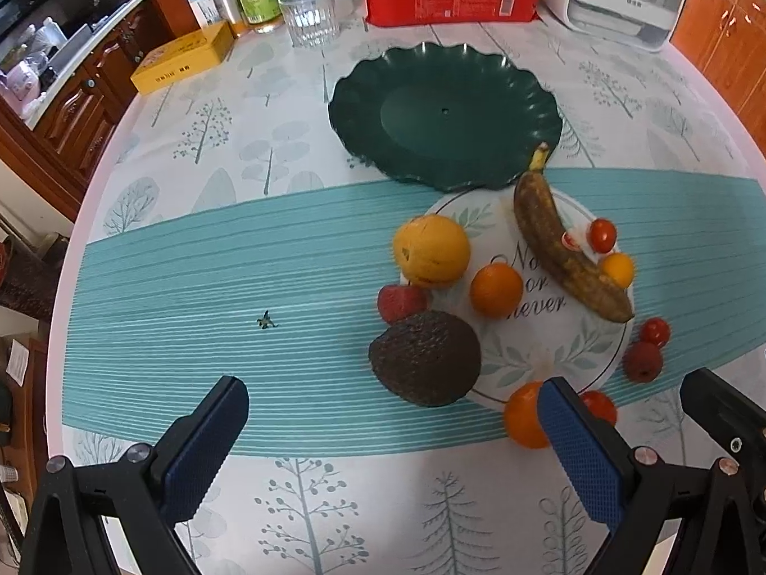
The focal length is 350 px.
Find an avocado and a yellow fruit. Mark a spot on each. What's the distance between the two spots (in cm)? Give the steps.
Avocado: pixel (425, 360), depth ≈ 19.0 cm
Yellow fruit: pixel (431, 250), depth ≈ 22.3 cm
Difference across the image ≈ 6.5 cm
Depth difference = 22.3 − 19.0 = 3.3 cm
Distance = √(difference across the image² + depth difference²) = √(6.5² + 3.3²) = 7.3 cm
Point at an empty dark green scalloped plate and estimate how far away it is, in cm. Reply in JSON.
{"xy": [442, 118], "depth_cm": 32.6}
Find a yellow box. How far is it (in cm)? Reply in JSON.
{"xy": [183, 59], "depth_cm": 40.6}
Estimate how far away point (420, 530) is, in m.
0.196
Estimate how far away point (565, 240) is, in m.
0.233
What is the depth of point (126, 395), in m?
0.244
